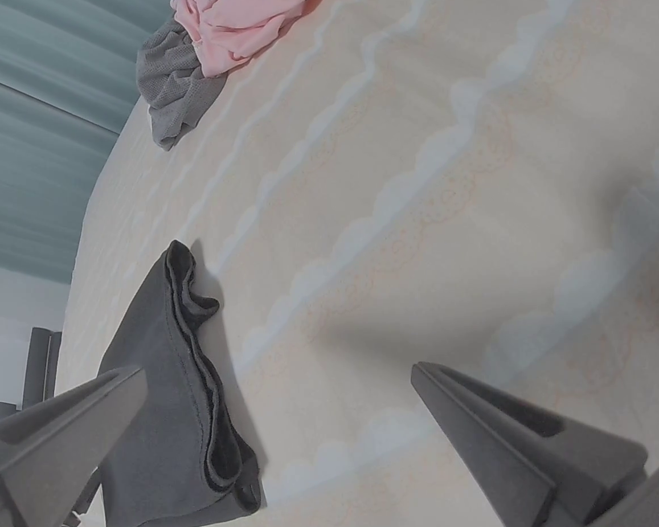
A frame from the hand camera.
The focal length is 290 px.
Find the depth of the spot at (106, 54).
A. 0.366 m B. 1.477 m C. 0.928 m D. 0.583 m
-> C
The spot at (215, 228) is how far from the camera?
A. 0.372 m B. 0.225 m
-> B
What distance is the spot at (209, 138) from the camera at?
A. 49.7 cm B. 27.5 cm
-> B
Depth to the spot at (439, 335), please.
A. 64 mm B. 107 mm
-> B
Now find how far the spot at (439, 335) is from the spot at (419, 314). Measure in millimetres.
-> 11 mm
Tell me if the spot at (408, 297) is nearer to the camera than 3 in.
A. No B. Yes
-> A
